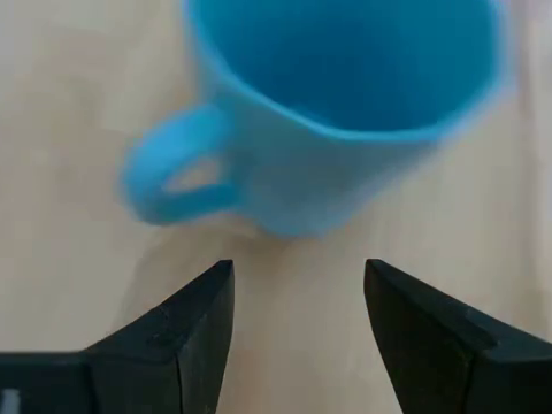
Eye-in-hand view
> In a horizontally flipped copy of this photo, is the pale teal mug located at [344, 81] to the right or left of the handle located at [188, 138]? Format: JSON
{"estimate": "left"}
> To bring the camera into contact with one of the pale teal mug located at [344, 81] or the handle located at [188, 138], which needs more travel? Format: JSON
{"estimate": "the pale teal mug"}
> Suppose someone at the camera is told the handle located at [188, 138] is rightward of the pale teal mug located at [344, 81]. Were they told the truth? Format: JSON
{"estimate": "no"}
